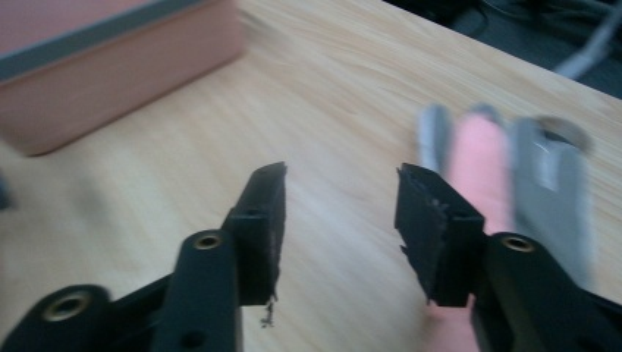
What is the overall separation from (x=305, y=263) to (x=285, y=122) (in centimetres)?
13.7

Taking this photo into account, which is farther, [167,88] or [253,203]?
[167,88]

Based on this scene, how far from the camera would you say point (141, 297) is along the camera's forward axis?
0.065 meters

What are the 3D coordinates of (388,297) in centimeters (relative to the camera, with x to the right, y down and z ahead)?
(4.8, 7.5, 19.6)

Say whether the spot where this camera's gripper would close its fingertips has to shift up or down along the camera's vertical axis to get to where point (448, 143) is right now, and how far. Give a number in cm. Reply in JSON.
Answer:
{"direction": "up", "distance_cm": 3.1}

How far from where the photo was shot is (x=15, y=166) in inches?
10.88

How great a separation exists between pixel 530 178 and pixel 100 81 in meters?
0.341

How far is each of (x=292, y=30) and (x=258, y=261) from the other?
0.376m

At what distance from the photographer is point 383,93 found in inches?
12.34

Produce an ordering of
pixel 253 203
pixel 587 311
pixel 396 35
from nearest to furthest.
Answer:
pixel 587 311 → pixel 253 203 → pixel 396 35

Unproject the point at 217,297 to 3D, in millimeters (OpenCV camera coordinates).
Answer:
(-16, 21, 55)

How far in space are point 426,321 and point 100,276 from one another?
0.694 feet

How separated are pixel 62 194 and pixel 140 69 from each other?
4.94 inches

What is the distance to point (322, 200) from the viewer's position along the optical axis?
0.794 feet

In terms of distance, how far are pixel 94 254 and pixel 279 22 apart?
33.1 cm

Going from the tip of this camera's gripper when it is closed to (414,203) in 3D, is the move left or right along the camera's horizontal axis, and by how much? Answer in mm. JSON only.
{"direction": "right", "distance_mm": 20}

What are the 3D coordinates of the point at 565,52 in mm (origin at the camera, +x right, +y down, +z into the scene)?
(1087, -527, 1349)

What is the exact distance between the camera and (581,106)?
11.43 inches

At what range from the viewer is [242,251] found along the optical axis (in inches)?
2.96

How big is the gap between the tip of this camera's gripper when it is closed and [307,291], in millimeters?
111

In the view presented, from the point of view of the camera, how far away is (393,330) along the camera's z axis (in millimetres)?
185

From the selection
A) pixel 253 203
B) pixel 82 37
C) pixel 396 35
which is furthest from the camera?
pixel 396 35

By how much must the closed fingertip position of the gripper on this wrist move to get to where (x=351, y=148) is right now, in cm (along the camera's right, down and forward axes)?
(2.6, -2.9, 15.9)

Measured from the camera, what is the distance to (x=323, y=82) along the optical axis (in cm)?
32.8

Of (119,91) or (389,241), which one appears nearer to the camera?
(389,241)

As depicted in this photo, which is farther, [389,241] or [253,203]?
[389,241]

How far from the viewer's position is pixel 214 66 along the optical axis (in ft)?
1.135
